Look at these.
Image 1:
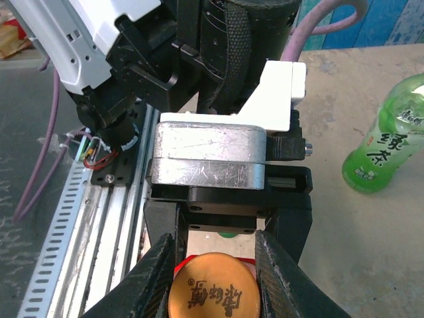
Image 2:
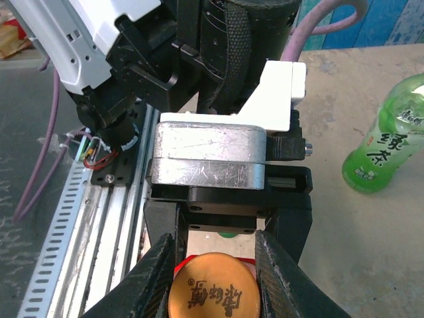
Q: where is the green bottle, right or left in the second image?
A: Right.
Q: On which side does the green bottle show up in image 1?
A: Right.
